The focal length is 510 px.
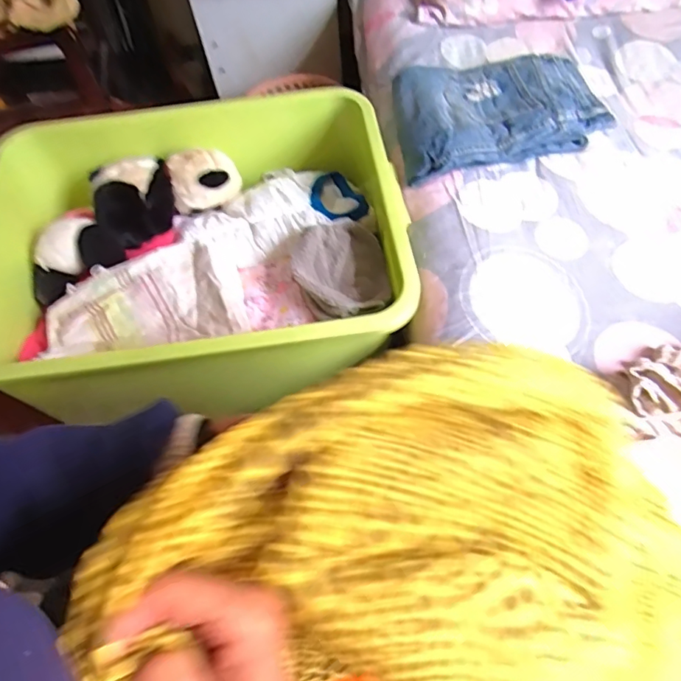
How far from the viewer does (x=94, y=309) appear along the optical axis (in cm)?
76.0

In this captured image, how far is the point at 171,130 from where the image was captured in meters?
0.886

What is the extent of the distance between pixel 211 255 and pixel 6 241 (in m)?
0.339

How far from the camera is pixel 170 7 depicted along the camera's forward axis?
1225 millimetres

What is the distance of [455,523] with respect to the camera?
0.271 meters

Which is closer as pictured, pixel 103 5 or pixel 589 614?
pixel 589 614

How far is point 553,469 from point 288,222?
0.653 m

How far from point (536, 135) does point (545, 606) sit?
0.676 meters

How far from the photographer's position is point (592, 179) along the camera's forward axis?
745mm

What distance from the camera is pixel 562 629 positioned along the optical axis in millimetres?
263

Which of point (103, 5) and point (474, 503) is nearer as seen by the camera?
point (474, 503)

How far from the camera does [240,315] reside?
727 mm

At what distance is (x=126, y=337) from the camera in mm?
760

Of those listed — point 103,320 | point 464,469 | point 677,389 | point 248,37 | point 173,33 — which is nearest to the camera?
point 464,469

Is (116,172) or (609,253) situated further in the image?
(116,172)

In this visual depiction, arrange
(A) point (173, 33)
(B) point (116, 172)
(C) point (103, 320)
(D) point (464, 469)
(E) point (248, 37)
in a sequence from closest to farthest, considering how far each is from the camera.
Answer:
(D) point (464, 469) → (C) point (103, 320) → (B) point (116, 172) → (E) point (248, 37) → (A) point (173, 33)

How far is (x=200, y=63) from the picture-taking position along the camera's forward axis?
1.299 meters

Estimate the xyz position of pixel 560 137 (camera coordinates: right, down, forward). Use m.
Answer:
(0.324, -0.299, 0.754)

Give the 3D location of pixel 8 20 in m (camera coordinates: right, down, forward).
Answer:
(-0.599, -0.578, 0.924)

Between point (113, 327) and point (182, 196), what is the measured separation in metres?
0.250

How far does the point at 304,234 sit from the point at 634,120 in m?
0.544

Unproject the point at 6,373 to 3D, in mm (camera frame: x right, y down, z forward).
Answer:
(-411, 40, 629)

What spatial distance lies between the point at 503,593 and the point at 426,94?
74.8 cm
